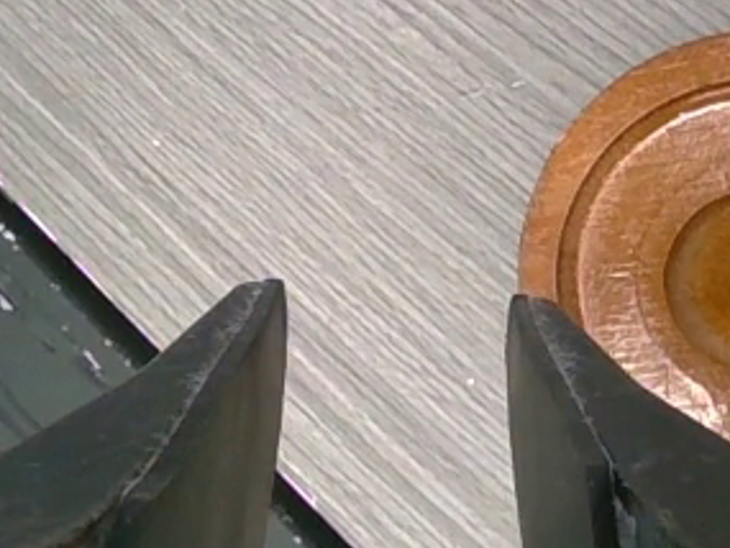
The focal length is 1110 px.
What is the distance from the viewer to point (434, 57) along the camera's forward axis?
281 millimetres

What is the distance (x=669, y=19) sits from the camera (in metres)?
0.25

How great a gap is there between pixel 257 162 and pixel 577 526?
0.763ft

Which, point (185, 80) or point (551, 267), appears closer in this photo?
point (551, 267)

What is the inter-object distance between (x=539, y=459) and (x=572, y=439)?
0.02m

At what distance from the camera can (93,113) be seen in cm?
33.2

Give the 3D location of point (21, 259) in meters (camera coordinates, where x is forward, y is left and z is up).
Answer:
(0.348, 0.106, 0.005)

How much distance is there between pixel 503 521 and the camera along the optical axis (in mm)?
282

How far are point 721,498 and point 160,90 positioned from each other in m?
0.27

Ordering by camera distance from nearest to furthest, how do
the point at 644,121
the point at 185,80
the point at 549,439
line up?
the point at 549,439 → the point at 644,121 → the point at 185,80

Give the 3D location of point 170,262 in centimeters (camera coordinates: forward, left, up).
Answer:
(32.3, 5.6, 0.4)

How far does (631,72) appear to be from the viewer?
24.7cm

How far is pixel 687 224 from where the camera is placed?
24.7cm

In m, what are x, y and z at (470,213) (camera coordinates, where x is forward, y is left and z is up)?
(0.279, -0.027, 0.016)

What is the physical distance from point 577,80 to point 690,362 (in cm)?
7.2

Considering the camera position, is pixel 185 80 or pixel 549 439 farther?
pixel 185 80

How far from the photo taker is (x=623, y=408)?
0.326ft

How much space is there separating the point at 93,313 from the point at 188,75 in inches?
3.09

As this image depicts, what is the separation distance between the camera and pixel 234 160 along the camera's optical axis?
31.1 cm

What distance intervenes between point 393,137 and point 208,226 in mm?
63

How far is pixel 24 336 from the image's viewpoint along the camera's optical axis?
350mm

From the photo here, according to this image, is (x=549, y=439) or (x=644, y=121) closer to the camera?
(x=549, y=439)

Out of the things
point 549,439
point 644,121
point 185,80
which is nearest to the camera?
point 549,439
